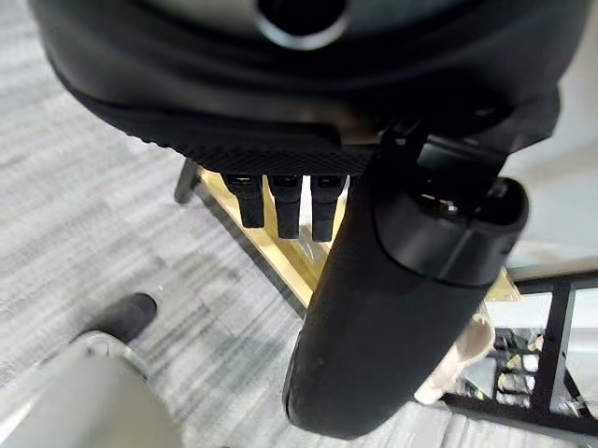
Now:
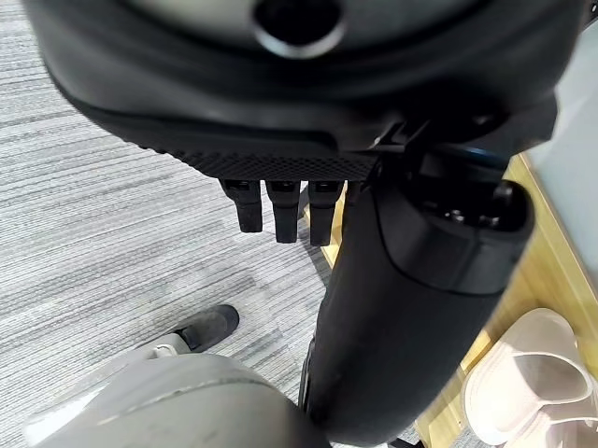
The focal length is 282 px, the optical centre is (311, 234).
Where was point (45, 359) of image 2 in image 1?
out of view
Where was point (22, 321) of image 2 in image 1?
out of view
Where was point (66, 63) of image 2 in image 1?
on the gripper
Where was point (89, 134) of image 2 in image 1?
out of view
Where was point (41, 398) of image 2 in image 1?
out of view
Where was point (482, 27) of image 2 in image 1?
on the gripper
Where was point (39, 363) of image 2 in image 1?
out of view
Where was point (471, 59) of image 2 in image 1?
on the gripper
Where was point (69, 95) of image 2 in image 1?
on the gripper
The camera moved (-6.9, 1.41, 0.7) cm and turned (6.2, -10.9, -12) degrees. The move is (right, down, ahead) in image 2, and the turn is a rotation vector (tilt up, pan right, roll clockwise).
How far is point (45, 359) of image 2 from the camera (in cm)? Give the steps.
Match in image 1: out of view, so can't triangulate
Estimated depth ≈ 45.3 cm
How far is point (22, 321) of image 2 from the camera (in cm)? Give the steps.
Match in image 1: out of view, so can't triangulate
Estimated depth ≈ 45.3 cm
